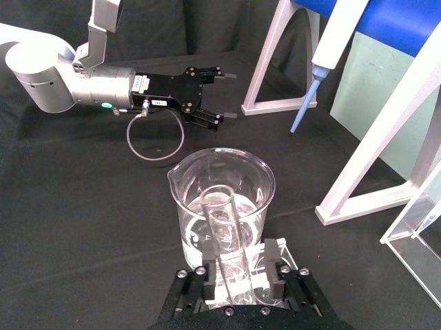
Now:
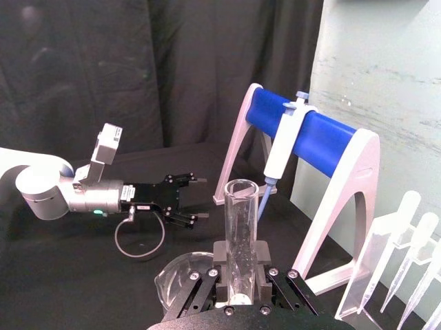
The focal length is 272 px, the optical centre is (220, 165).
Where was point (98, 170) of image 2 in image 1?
[100, 43]
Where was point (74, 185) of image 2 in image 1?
[74, 66]
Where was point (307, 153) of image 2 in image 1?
[381, 26]
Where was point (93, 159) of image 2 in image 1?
[91, 23]
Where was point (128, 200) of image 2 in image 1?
[141, 92]
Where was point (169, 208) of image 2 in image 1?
[189, 104]
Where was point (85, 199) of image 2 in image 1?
[90, 88]
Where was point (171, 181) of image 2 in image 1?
[193, 74]
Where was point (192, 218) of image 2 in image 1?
[217, 118]
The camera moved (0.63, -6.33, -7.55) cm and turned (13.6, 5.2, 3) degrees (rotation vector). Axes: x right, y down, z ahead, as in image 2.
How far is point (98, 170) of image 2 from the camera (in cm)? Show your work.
Match in image 1: (100, 43)
Lens distortion: small
Corrected for the turn = (100, 43) rotated by (-13.6, -5.2, -3) degrees = (75, 117)
Disparity in y = 117 - 170 = -53 px
Pixels from centre = 117 - 165 = -48 px
Depth = (focal length * move down - pixels from centre * move ahead) / disparity = (272 * (-6.33) - (-48) * (-7.55)) / (-53) = (-1721.76 - 362.4) / (-53) = -2084.16 / (-53) = 39.3 cm
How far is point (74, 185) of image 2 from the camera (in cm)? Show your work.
Match in image 1: (74, 66)
Lens distortion: small
Corrected for the turn = (74, 66) rotated by (-13.6, -5.2, -3) degrees = (46, 139)
Disparity in y = 139 - 185 = -46 px
Pixels from centre = 139 - 165 = -26 px
Depth = (focal length * move down - pixels from centre * move ahead) / disparity = (272 * (-6.33) - (-26) * (-7.55)) / (-46) = (-1721.76 - 196.3) / (-46) = -1918.06 / (-46) = 41.7 cm
